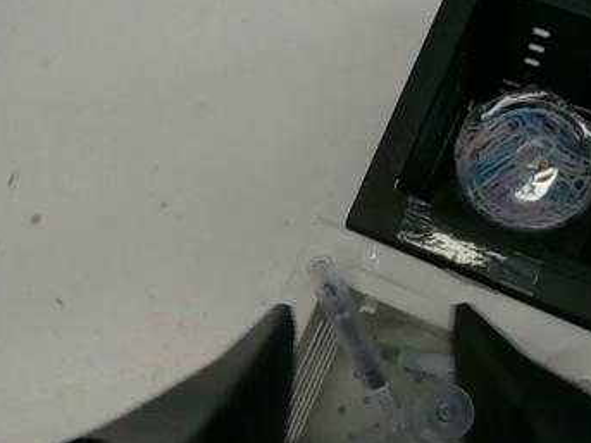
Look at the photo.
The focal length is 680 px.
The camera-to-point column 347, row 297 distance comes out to 0.206 m.
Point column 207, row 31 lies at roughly 0.379 m from the camera.
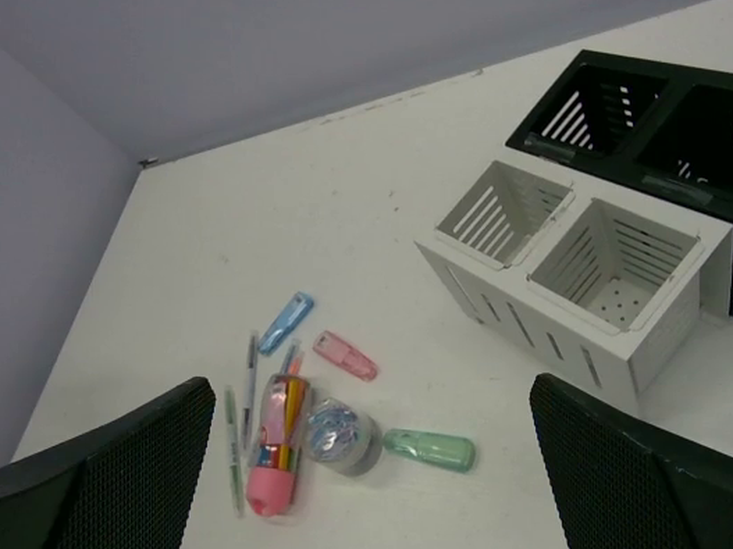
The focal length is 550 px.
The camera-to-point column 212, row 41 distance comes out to 0.804 m.
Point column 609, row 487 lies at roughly 0.095 m from the camera.
